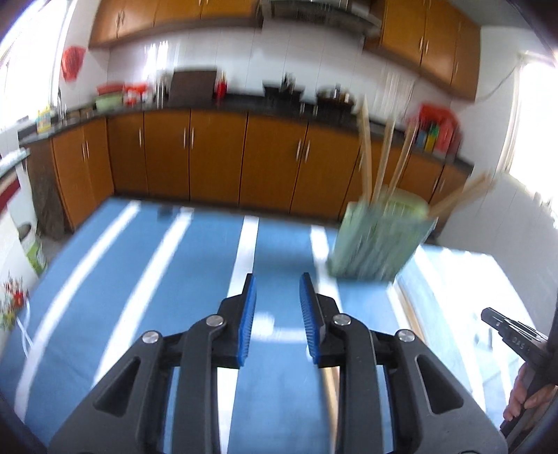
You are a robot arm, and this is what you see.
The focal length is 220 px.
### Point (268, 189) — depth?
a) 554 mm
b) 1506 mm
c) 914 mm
b

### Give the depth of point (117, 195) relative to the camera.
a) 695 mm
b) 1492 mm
b

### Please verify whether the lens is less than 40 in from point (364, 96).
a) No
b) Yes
a

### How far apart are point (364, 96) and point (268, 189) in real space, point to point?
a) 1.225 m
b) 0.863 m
a

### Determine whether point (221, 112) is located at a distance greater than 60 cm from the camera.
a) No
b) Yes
b

